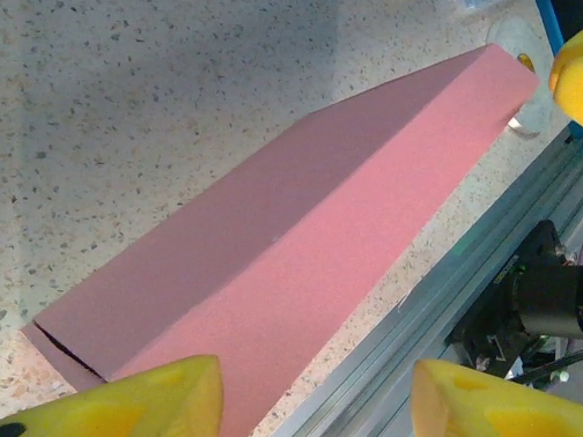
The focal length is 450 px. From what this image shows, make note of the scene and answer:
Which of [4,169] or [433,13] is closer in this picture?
[4,169]

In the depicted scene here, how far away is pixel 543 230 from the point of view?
0.449 m

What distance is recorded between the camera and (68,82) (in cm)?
21.3

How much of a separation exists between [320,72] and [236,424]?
0.253m

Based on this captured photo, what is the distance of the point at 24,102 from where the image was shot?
203 millimetres

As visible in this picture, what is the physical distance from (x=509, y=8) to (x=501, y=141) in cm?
15.1

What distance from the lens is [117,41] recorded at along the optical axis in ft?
0.749

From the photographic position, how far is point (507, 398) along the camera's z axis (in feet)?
0.230

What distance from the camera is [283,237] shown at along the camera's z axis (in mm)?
119

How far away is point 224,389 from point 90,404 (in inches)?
1.38

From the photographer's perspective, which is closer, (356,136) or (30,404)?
(356,136)

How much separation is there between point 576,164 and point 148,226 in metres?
0.527

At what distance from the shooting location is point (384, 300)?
32.0cm

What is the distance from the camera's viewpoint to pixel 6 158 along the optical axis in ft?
0.645

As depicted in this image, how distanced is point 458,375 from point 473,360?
1.057 feet

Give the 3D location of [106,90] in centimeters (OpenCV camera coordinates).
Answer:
(-9.0, -6.3, 22.3)

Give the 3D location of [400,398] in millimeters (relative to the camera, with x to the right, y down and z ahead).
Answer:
(79, 130, 323)

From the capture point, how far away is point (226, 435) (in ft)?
0.320

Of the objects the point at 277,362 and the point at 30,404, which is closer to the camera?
the point at 277,362

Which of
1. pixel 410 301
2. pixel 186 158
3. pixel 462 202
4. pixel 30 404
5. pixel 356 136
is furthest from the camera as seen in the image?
pixel 462 202

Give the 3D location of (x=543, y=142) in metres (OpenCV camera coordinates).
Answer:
(0.277, -0.083, 0.481)

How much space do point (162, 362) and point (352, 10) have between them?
11.90 inches

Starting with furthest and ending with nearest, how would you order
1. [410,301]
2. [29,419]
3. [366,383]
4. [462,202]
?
1. [462,202]
2. [410,301]
3. [366,383]
4. [29,419]
